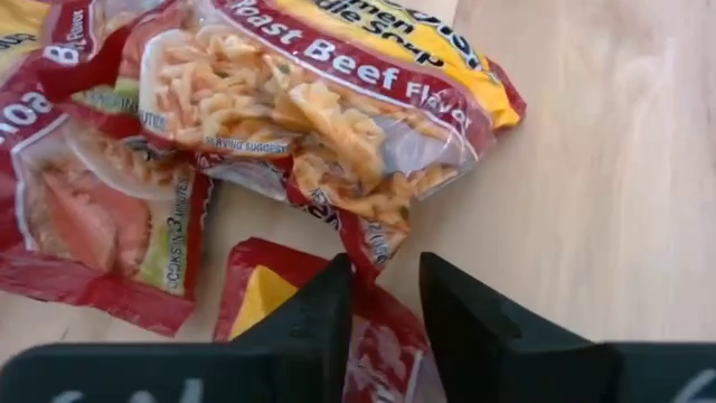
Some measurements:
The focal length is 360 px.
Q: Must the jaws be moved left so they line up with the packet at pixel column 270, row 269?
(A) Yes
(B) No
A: A
